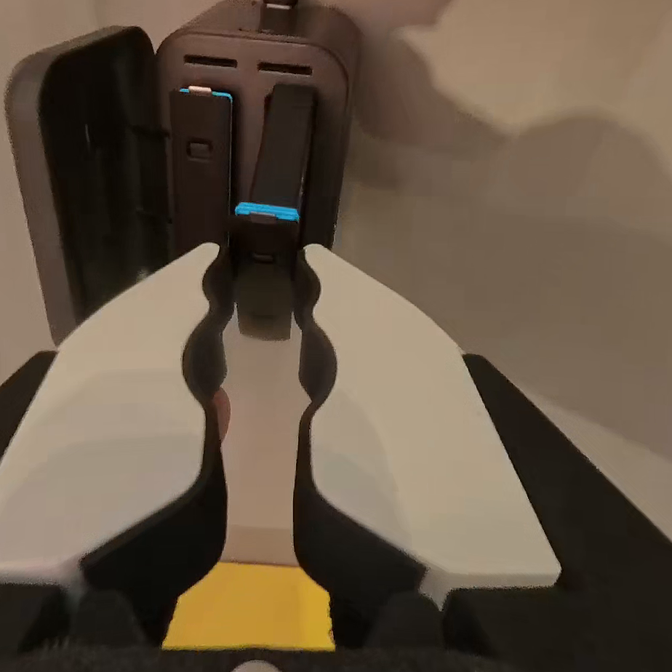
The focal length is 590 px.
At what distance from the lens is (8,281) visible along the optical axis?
23.6 centimetres

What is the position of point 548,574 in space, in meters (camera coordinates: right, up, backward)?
(0.022, -0.026, -0.069)

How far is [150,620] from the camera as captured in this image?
0.288 metres

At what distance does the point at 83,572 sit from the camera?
0.061m

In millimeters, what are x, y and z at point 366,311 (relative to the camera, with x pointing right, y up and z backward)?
(4, 5, -106)

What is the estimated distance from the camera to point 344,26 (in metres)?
0.154

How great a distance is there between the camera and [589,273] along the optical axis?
0.706 ft

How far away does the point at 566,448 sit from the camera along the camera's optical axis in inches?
3.33

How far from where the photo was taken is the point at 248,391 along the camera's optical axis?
26.6 cm

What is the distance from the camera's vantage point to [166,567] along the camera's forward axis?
0.070 m

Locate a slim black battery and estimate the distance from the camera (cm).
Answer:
[266, 241], 12.7 cm

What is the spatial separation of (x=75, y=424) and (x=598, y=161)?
6.88 inches
